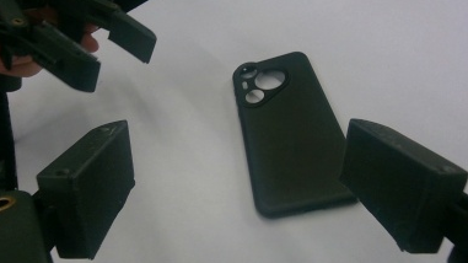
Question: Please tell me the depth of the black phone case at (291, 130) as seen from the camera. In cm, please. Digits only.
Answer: 22.0

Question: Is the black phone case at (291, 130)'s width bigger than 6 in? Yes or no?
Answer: No

